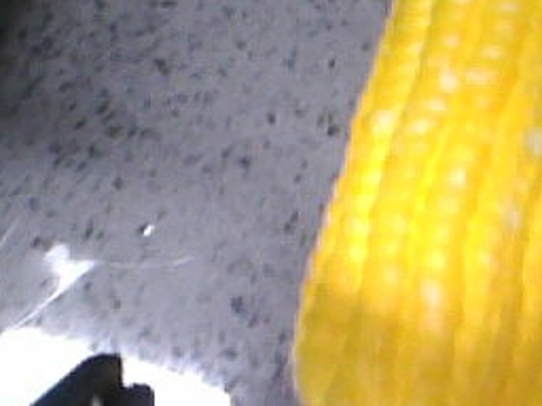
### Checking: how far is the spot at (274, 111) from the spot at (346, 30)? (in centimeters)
2.2 centimeters

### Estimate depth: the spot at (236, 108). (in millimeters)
218 millimeters

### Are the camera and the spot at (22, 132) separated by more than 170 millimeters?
Yes

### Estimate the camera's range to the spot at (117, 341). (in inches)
8.6 inches

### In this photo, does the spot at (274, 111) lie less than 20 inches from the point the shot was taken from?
Yes

